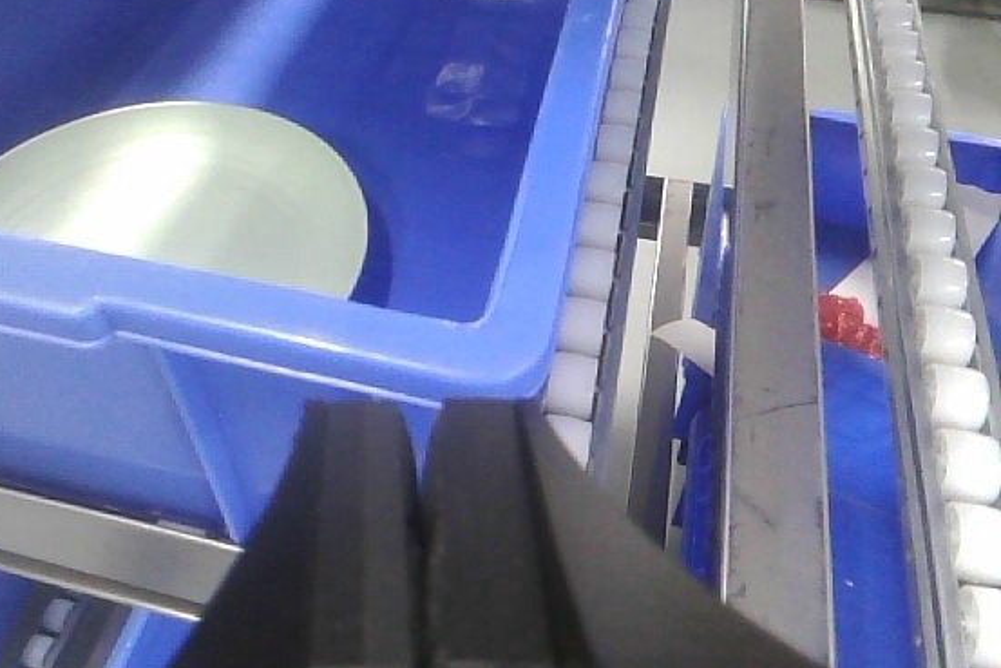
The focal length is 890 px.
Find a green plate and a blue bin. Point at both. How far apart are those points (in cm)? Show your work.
Green plate: pixel (171, 198), depth ≈ 49.5 cm
Blue bin: pixel (257, 319), depth ≈ 23.0 cm
Difference across the image ≈ 10.4 cm
Depth difference = 49.5 − 23.0 = 26.5 cm
Straight-line distance = √(difference across the image² + depth difference²) = √(10.4² + 26.5²) = 28.5 cm
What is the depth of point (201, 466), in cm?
32.5
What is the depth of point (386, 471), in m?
0.10
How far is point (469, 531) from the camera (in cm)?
8.7
